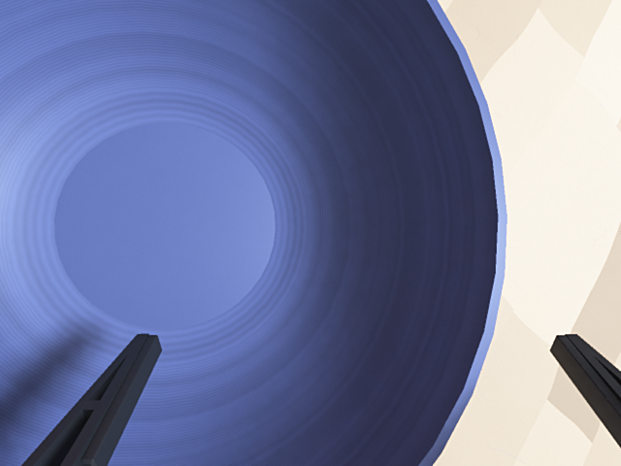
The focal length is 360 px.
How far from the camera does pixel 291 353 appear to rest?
0.125 metres

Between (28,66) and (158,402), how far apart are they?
11.2cm

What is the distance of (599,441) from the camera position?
0.177 metres

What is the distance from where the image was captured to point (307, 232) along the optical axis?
0.140 meters

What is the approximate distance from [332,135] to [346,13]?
0.038 metres

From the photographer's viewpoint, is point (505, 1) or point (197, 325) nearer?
point (197, 325)

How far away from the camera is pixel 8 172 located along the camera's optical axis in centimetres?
11.5

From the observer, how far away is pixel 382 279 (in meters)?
0.122

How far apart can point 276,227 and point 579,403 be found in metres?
0.171

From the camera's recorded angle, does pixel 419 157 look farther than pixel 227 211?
No

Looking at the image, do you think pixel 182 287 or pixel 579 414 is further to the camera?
pixel 579 414

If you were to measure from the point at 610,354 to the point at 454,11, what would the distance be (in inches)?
7.43

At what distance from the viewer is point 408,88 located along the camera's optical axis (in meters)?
0.112

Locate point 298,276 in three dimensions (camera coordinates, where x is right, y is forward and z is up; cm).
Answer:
(-0.5, 13.8, -1.6)

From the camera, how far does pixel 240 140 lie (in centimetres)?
13.8

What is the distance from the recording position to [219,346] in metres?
0.129

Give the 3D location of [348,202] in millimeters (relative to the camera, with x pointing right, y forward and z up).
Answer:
(14, 134, 11)

